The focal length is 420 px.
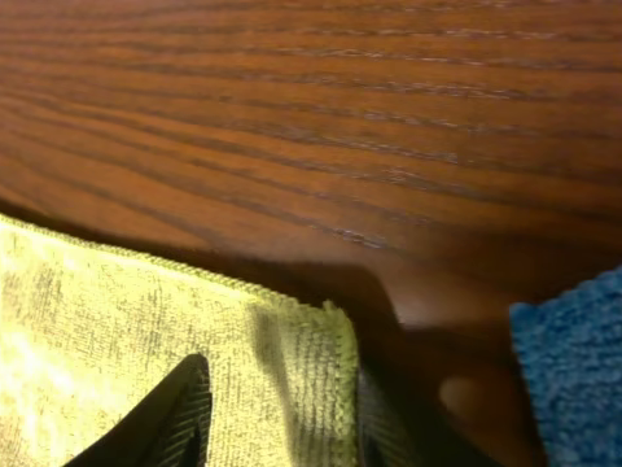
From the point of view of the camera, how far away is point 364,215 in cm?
9.6

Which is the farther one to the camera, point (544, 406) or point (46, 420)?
point (46, 420)

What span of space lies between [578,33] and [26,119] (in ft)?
0.611

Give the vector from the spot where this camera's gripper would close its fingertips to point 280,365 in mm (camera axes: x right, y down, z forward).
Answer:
(0, -2, 9)

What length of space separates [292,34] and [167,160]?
0.170ft

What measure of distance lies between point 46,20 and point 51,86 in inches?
1.07

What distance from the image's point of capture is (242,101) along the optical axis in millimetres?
112

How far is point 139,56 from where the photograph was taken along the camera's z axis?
0.430ft

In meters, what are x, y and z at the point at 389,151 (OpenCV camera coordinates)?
(0.017, -0.018, 0.094)

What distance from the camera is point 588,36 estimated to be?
3.05 inches

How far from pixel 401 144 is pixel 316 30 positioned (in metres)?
0.036

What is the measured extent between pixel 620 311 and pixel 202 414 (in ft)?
0.258

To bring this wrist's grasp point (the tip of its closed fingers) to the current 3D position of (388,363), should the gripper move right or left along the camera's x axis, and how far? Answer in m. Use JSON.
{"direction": "right", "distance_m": 0.025}

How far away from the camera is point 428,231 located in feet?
0.297

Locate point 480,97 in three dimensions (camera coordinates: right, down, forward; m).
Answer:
(0.033, -0.027, 0.086)

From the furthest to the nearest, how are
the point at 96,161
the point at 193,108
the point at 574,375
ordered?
the point at 96,161, the point at 193,108, the point at 574,375

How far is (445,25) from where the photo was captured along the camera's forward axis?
8.8cm

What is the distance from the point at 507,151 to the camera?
8.4 centimetres

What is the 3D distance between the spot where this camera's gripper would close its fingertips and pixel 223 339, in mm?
25

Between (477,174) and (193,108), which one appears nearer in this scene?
(477,174)

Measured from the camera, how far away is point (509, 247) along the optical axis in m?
0.084

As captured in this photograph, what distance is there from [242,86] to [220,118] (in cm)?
1.1

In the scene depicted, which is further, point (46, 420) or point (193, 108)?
point (46, 420)

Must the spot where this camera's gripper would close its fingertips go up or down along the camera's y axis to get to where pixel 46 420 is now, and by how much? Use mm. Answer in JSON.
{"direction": "down", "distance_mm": 36}

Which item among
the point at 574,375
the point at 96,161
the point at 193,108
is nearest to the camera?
the point at 574,375

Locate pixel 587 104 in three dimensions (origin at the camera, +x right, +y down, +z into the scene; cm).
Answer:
(4.9, -2.3, 7.8)

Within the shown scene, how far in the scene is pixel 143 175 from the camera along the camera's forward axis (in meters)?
0.131
